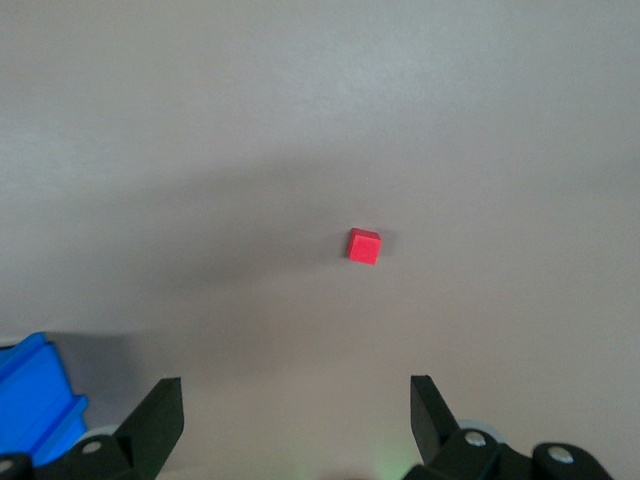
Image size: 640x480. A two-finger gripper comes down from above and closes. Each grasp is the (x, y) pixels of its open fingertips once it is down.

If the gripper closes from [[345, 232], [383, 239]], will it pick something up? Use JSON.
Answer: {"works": true}

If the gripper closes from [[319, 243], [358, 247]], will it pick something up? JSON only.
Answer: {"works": false, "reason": "finger_hits_object"}

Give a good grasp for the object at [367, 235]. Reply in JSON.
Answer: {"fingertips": [[342, 239], [383, 247]]}

